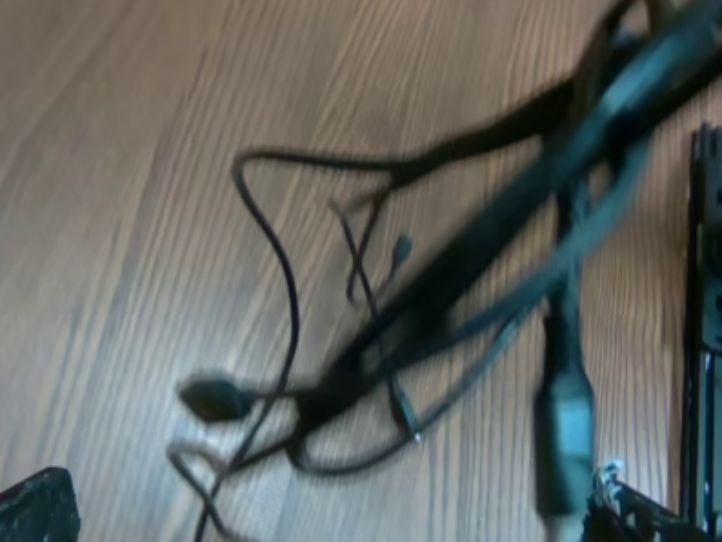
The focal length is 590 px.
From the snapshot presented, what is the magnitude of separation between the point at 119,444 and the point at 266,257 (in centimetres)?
17.9

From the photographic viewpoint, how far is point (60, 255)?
1.472 ft

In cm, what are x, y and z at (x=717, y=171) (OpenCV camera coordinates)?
(34.0, -9.4, 57.6)

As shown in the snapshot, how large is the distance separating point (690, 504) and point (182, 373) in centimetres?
39.7

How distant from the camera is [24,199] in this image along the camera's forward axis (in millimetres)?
462

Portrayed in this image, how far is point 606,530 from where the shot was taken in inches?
3.49

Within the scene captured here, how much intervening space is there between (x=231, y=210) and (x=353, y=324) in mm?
139

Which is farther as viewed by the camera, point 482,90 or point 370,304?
point 482,90

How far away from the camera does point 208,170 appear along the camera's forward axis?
1.646ft

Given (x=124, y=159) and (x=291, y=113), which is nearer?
(x=124, y=159)

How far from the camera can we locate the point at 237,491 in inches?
15.86

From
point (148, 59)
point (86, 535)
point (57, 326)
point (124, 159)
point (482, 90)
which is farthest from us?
point (482, 90)

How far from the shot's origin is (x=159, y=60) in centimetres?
53.8

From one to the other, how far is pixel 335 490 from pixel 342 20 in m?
0.45

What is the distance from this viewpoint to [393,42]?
598 mm

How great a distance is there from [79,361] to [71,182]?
0.15 m

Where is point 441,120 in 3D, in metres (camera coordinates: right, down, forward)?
(0.075, -0.142, 0.568)

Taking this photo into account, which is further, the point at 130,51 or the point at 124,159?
the point at 130,51

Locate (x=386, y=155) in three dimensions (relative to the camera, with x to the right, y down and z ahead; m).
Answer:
(0.022, -0.104, 0.541)

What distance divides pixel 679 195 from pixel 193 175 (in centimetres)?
46.0

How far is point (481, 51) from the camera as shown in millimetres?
615

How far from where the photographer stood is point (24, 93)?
500 millimetres

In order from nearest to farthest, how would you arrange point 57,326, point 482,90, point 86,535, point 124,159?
point 86,535, point 57,326, point 124,159, point 482,90
